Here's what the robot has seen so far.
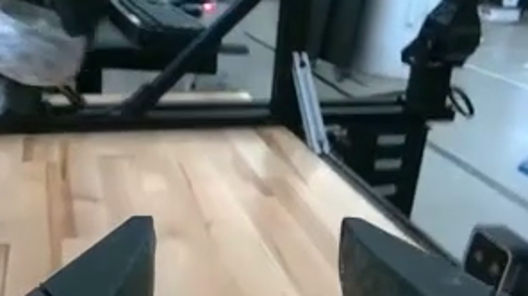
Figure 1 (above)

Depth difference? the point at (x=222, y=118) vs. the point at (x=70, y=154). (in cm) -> 12.4 centimeters
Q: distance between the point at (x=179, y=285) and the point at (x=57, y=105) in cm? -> 35.7 centimeters
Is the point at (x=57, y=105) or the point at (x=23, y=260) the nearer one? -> the point at (x=23, y=260)
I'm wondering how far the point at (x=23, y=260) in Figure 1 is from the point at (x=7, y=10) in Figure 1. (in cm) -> 18.8 centimeters
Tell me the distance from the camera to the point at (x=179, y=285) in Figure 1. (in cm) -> 41.4 centimeters
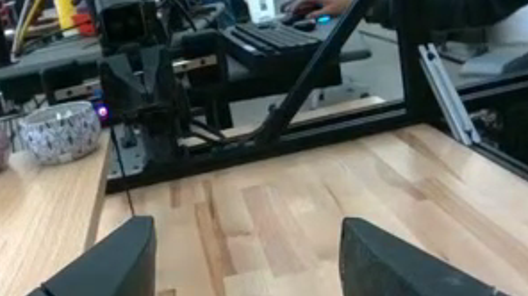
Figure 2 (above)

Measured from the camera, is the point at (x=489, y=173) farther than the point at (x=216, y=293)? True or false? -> true
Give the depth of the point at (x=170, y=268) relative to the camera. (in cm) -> 55.1 centimeters
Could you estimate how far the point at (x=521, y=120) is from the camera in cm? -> 84.4 centimeters
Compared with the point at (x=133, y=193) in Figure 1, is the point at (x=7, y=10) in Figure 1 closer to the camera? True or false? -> true
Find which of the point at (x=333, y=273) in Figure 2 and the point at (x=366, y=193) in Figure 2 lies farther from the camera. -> the point at (x=366, y=193) in Figure 2
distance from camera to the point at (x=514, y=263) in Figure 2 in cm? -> 47.0 centimeters
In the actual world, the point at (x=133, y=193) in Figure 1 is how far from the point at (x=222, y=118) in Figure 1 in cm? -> 21.9 centimeters
